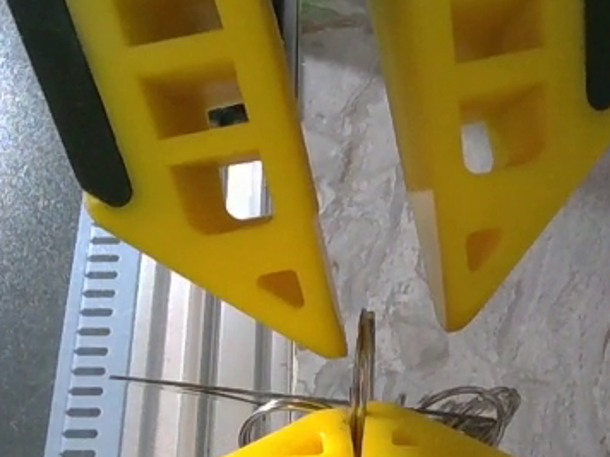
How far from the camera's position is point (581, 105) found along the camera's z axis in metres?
0.078

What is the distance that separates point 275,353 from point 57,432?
0.123m

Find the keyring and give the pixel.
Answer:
(364, 344)

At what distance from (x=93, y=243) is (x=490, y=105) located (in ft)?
1.182

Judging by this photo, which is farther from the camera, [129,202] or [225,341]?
[225,341]

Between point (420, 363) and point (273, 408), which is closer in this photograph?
point (273, 408)

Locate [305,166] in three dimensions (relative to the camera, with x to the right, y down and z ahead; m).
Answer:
(0.000, -0.008, 0.083)

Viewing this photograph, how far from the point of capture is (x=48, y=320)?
39.4 centimetres

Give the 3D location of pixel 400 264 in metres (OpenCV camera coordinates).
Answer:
(0.057, 0.021, 0.396)

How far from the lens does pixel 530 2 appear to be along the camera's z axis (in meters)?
0.076

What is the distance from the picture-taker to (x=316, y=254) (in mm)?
86

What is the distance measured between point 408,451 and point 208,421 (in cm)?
30.8

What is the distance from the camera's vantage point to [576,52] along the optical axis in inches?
2.99

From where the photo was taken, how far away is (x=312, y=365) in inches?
14.81

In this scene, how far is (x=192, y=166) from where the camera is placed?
0.087 meters

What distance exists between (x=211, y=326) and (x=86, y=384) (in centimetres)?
7.4

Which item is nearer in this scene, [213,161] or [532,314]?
[213,161]

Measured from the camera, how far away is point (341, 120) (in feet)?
1.412
